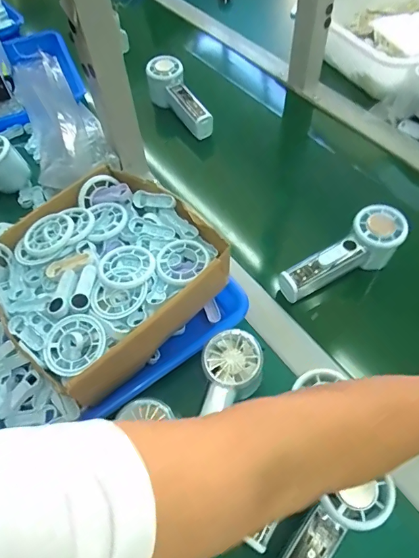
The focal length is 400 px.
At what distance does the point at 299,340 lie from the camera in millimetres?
473

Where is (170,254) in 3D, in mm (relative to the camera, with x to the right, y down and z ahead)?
(-41, -26, 423)

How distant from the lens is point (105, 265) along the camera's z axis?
0.410 metres

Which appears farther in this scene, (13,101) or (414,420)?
(13,101)

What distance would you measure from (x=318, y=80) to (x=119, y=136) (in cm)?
40.2

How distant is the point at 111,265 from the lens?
0.411 meters

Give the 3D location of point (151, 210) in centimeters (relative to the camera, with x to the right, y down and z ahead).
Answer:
(-6.5, -7.7, 45.0)

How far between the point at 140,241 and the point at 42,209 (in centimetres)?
11.6

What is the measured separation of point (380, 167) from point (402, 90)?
5.34 inches

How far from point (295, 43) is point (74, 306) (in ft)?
1.725

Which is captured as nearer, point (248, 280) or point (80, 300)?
point (80, 300)

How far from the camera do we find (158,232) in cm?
43.7

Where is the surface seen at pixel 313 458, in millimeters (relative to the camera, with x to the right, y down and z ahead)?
(57, 99, 221)

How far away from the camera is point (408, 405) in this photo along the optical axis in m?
0.261

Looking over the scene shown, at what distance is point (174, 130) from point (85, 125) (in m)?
0.234

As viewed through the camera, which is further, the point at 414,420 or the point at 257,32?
the point at 257,32

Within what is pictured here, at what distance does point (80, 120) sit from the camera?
0.521 meters

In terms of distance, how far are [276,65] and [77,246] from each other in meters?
0.710

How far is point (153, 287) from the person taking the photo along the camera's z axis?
0.404 metres

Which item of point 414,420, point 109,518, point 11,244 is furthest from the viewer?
point 11,244

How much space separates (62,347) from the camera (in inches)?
14.85

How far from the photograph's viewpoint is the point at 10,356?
1.409 ft

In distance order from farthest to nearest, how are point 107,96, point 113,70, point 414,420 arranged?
point 107,96, point 113,70, point 414,420
